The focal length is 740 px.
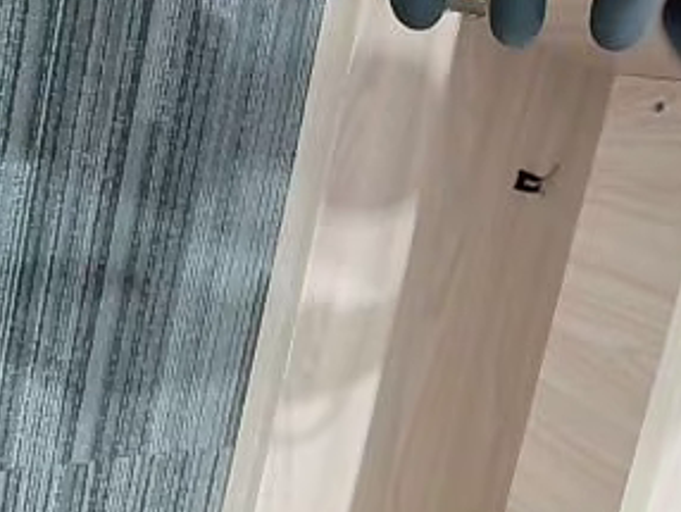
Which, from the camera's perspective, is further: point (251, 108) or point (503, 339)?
point (503, 339)

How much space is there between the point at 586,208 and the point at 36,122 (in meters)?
0.554

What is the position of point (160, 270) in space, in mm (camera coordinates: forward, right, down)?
(676, -151, 11)

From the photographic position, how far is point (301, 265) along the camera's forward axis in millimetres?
682

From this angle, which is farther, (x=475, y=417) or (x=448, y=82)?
(x=475, y=417)

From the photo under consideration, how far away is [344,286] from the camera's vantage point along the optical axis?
70.2 centimetres

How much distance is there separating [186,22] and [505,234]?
1.226 ft

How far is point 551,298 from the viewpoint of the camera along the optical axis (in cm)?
84.6

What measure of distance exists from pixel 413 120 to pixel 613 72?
0.872ft

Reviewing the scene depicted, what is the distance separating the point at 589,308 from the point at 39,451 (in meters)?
0.553

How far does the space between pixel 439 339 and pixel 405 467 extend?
143mm

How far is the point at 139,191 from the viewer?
2.126 feet

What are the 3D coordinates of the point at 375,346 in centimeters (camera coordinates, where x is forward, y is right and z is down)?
(73.5, 3.5, 8.8)

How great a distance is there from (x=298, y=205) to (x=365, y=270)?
0.086 metres

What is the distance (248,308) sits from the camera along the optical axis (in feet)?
2.375

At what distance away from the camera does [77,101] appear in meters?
0.608

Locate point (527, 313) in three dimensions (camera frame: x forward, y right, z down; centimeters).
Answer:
(83.2, 21.3, 6.6)

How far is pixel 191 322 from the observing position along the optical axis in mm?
703

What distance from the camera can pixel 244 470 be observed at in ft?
2.427

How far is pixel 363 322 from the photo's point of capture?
2.368 feet
